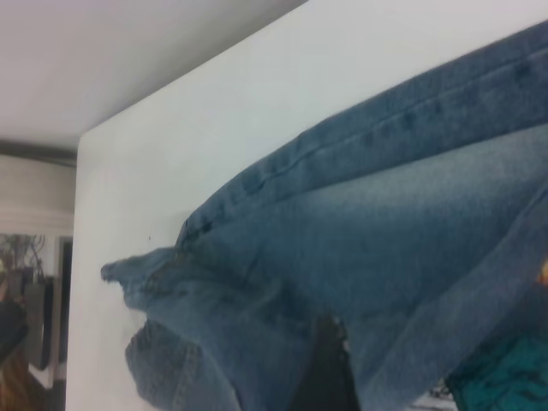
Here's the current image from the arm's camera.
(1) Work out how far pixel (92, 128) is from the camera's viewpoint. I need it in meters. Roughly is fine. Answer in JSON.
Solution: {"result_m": 0.69}
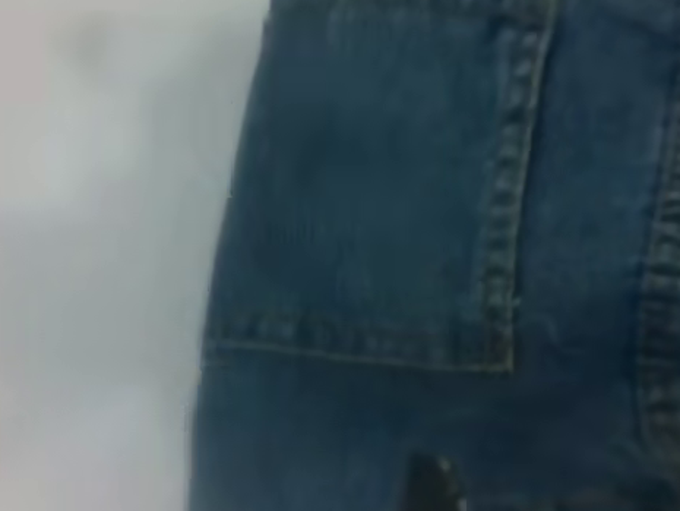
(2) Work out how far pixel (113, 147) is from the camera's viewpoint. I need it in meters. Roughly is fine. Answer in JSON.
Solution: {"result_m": 0.31}
